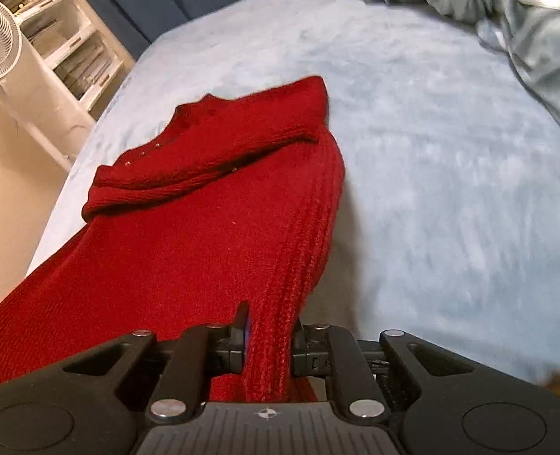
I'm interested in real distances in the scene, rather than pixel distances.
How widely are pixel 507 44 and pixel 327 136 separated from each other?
36.7 cm

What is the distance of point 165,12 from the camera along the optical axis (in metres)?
1.18

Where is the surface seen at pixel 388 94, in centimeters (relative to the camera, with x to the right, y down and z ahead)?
(16.7, -20.4, 46.7)

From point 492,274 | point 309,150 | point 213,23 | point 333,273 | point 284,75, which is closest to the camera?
point 492,274

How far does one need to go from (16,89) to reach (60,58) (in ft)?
0.73

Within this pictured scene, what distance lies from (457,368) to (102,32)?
171.6cm

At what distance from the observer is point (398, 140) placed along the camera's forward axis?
0.40 metres

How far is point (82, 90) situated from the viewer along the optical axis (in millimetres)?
1104

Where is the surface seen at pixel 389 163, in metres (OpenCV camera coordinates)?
(0.132, -0.077, 0.386)

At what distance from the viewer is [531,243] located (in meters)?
0.26

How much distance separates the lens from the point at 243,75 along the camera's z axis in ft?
2.26

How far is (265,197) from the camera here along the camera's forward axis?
0.37 meters

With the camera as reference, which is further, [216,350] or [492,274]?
[492,274]

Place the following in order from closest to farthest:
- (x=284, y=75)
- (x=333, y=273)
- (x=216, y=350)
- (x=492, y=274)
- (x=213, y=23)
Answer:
(x=216, y=350) < (x=492, y=274) < (x=333, y=273) < (x=284, y=75) < (x=213, y=23)

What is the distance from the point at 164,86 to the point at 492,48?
81.3 cm

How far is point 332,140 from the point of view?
40.5 cm

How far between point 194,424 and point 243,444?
0.41 inches

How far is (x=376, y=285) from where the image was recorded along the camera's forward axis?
303mm

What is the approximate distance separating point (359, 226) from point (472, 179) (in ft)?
0.47

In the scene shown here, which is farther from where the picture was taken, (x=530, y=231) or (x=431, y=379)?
(x=530, y=231)

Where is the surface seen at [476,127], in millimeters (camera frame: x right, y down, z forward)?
(253, -129, 366)

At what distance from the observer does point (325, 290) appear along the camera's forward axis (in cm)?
32.0

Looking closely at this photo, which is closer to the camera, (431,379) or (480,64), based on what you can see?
(431,379)
